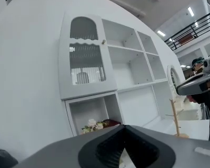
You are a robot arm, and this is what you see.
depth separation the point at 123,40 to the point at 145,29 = 0.43 metres
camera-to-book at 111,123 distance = 0.46 metres
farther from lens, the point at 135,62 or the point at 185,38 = the point at 185,38
